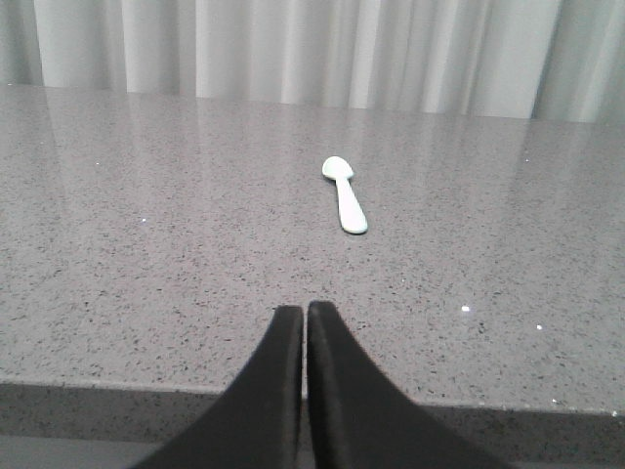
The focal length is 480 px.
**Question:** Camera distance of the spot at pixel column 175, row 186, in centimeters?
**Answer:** About 47.6 cm.

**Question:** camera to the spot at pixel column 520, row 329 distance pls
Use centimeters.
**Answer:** About 30.2 cm from the camera.

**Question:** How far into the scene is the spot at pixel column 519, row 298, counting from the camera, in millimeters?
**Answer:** Roughly 334 mm.

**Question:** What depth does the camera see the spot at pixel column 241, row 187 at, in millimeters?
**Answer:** Close to 484 mm.

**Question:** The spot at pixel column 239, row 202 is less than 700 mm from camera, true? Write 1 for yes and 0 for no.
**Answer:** 1

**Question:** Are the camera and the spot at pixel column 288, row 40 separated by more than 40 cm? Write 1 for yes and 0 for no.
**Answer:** 1

